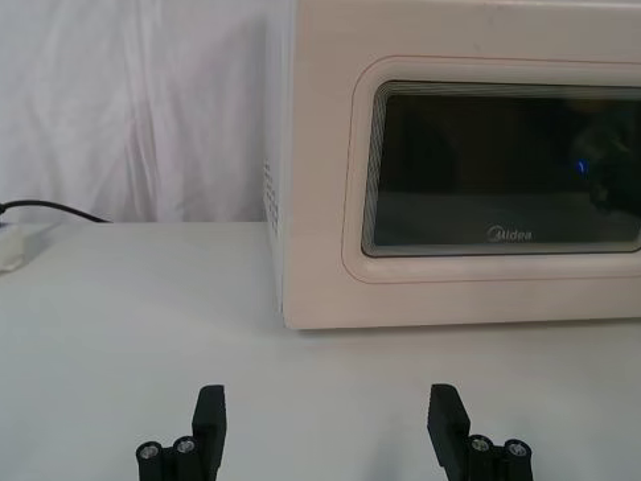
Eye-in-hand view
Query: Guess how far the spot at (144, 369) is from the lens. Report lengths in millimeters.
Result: 362 mm
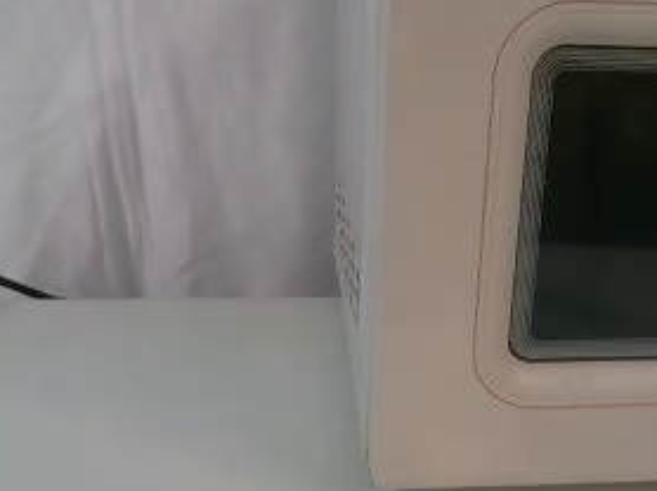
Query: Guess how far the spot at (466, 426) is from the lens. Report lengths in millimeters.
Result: 375 mm
